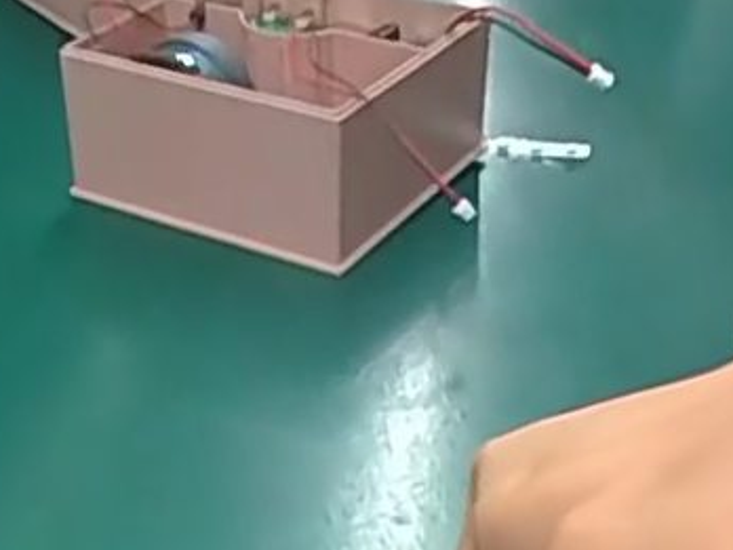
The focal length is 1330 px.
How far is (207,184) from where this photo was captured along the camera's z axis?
15.83 inches

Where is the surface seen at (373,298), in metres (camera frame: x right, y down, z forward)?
(0.002, 0.007, 0.407)

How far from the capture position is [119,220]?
1.392 feet

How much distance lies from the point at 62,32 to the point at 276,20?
13.5cm

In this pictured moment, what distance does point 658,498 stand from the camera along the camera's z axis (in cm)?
15.2

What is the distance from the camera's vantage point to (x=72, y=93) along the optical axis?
0.414m

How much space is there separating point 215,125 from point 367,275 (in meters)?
0.063

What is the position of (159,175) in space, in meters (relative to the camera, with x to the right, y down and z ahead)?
(-0.064, -0.030, 0.412)

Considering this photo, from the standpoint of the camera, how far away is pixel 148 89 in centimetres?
39.8

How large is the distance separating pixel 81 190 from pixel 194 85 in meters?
0.066

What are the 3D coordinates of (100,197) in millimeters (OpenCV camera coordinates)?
(-85, -25, 429)

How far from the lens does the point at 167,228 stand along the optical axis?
0.420 meters

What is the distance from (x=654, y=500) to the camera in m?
0.152

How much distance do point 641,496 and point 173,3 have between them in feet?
1.057

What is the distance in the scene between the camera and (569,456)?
170 mm

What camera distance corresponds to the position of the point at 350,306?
40.5 cm

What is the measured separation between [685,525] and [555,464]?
27mm
